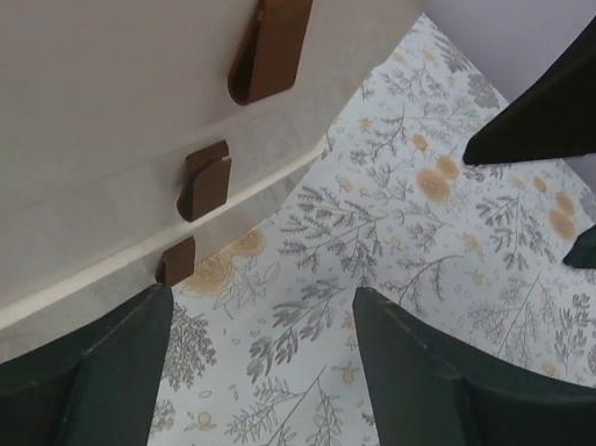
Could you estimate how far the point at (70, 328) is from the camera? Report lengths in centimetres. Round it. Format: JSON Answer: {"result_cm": 24}
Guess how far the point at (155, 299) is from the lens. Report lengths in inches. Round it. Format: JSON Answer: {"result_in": 5}
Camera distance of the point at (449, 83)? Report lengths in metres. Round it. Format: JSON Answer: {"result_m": 0.58}
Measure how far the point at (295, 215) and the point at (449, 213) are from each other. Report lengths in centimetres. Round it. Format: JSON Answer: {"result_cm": 17}
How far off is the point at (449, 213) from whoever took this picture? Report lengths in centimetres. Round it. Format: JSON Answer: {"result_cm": 46}
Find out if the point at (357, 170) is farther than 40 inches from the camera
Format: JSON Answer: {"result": false}
